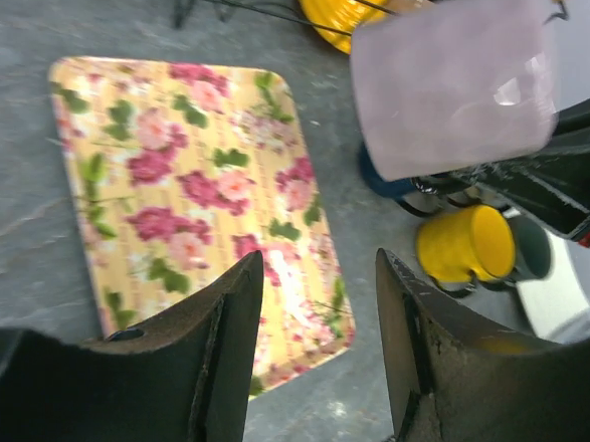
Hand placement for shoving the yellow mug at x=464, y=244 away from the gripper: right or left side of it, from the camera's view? Left
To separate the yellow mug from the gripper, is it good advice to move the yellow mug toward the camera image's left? No
